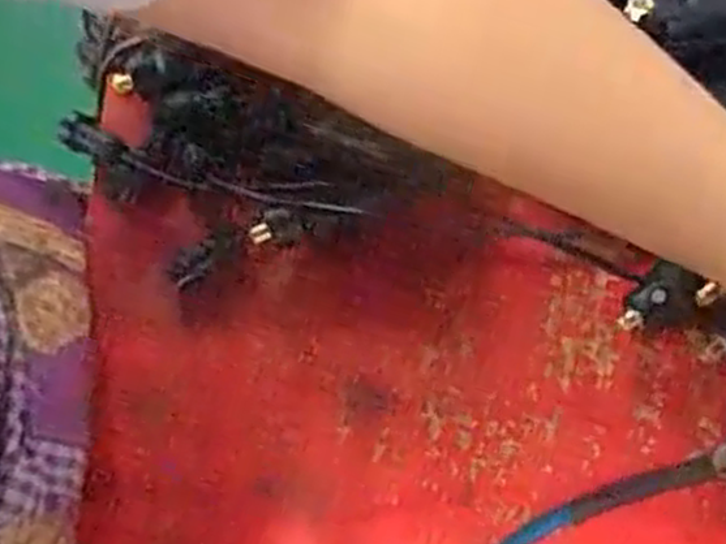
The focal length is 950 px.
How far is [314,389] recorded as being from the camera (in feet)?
1.492

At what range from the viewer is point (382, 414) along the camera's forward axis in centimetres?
44.5

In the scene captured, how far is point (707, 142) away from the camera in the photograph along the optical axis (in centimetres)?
30.1

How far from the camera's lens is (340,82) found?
13.05 inches

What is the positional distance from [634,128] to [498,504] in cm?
19.2

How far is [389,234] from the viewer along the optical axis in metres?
0.465

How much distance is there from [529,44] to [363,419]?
20.7cm

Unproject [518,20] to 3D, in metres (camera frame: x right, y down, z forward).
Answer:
(0.049, -0.077, 0.301)

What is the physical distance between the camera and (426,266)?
0.461 m

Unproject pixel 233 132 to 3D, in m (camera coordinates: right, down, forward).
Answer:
(-0.059, -0.065, 0.482)

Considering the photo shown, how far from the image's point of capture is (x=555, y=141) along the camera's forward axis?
1.038ft

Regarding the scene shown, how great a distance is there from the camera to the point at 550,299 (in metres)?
0.449

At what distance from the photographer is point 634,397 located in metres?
0.427

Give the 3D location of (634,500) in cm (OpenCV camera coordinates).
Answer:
(12.2, 10.3, 40.7)
